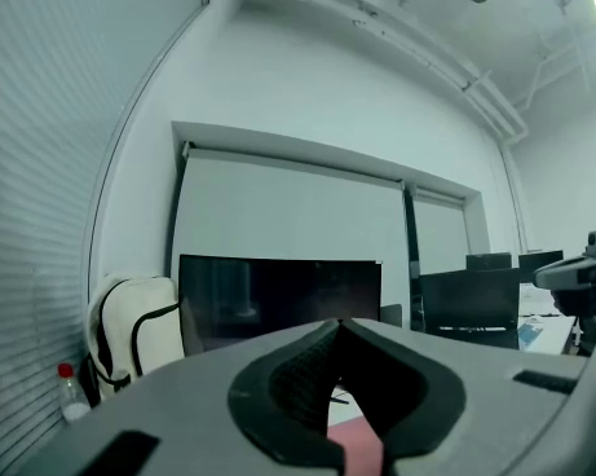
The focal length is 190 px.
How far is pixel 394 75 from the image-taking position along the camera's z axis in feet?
3.867

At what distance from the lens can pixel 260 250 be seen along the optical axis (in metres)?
0.907

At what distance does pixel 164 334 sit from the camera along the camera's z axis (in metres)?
0.417

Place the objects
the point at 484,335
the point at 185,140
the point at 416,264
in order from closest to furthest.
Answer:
the point at 484,335 < the point at 185,140 < the point at 416,264

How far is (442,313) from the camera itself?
0.609m

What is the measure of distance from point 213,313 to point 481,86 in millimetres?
2651

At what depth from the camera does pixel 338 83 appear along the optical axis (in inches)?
39.05

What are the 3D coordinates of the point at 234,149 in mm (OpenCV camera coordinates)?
(-333, -443, 939)

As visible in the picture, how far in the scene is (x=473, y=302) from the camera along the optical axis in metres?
0.511

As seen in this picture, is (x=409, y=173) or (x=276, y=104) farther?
(x=409, y=173)

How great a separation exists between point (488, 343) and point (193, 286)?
0.957 metres

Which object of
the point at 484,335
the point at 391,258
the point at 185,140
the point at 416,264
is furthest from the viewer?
the point at 416,264

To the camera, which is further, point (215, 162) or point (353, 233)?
point (353, 233)

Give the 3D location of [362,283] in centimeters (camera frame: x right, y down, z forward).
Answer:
(20.8, 15.4, 61.1)

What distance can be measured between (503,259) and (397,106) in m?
1.289

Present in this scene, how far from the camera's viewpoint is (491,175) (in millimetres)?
1388

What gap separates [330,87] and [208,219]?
3.287ft

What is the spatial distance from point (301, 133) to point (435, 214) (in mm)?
1183

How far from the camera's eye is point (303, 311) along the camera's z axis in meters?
0.565

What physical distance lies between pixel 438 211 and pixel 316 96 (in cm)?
125.6

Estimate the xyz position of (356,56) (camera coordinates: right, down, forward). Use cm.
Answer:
(38.7, -139.6, 109.8)

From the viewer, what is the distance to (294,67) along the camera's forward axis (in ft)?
3.056
